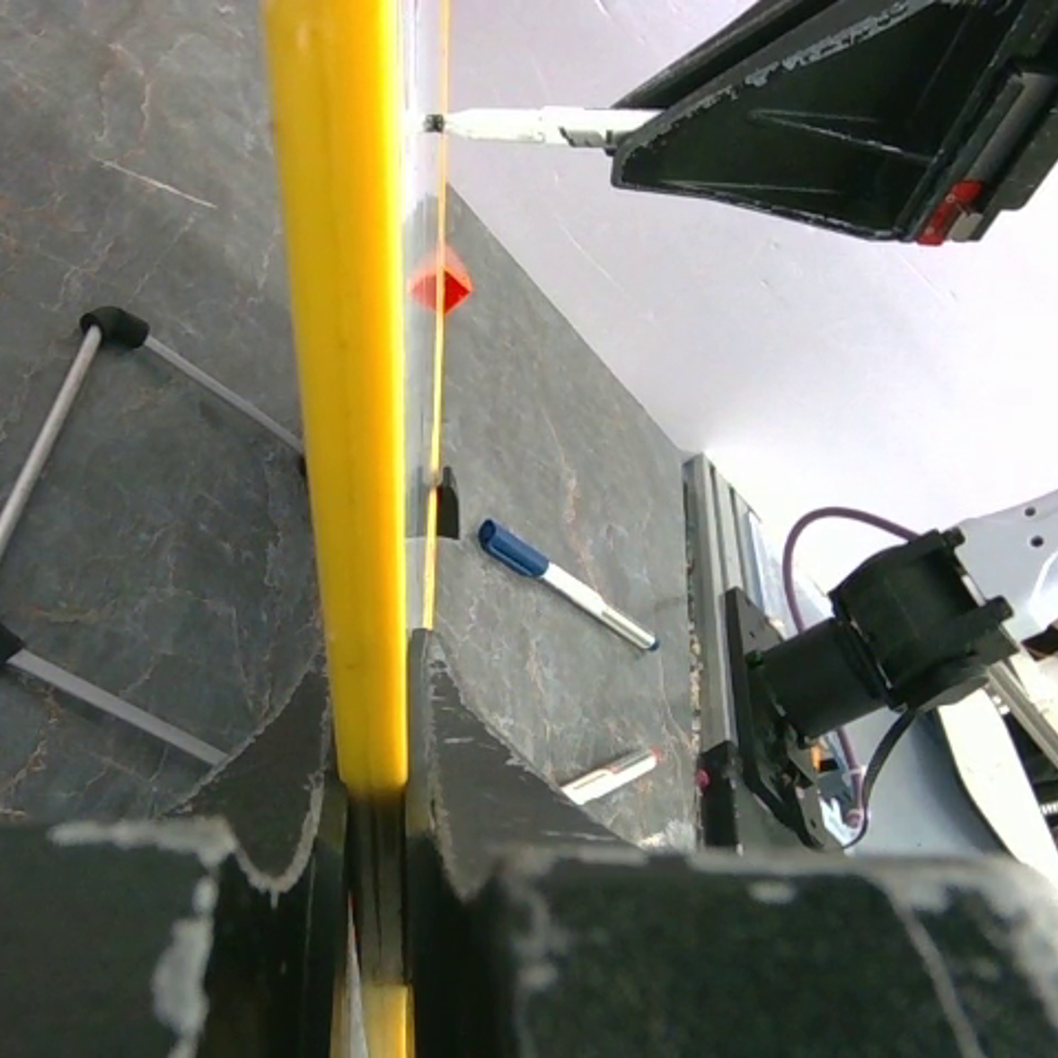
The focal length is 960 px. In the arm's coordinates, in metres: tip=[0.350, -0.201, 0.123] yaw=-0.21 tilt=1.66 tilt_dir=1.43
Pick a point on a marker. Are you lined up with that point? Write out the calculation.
Marker: pixel (505, 545)
Where the gripper would land if it went straight down: (41, 907)
Gap right in the picture ≈ 0.178 m
Gap up in the picture ≈ 0.233 m
Picture right, in the arm's axes = (cos(yaw), sin(yaw)) = (cos(-0.21), sin(-0.21)) = (0.978, -0.208)
Picture up, in the arm's axes = (-sin(yaw), cos(yaw)) = (0.208, 0.978)
Move = gap right × picture right + gap up × picture up = 0.178 × (0.978, -0.208) + 0.233 × (0.208, 0.978) = (0.223, 0.191) m
New position = tip + move = (0.350, -0.201) + (0.223, 0.191) = (0.573, -0.010) m
Distance to move = √(0.223² + 0.191²) = 0.294 m
Lined up (within 0.02 m)? 0.294 ≥ 0.02, so no
